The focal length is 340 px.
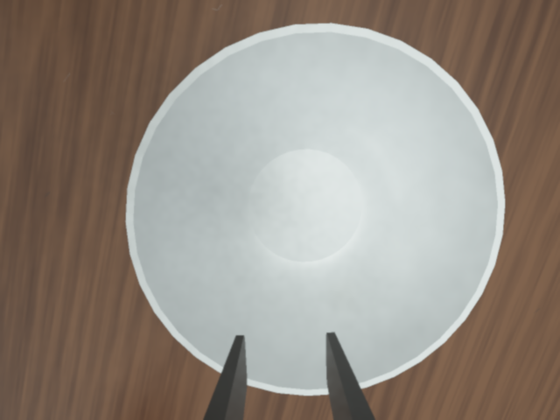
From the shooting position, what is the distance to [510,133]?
19.0 centimetres

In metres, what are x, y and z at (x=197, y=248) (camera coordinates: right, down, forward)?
(-0.043, 0.020, 0.174)

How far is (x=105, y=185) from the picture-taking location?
18.9cm

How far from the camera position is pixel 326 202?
0.624ft

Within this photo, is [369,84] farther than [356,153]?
No

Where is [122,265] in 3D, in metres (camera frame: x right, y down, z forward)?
(-0.092, 0.033, 0.197)

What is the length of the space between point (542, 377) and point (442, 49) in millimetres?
217

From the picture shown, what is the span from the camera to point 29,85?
178mm

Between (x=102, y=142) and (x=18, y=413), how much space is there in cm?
18.1

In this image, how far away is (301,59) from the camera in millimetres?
143

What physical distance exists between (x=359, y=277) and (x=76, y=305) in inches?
6.60

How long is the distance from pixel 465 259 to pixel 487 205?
1.07 inches

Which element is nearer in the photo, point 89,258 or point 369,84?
point 369,84

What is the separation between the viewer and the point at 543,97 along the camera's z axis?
187 millimetres

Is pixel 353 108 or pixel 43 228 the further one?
pixel 43 228

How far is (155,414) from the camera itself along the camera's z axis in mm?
216

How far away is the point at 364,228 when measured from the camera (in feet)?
0.633
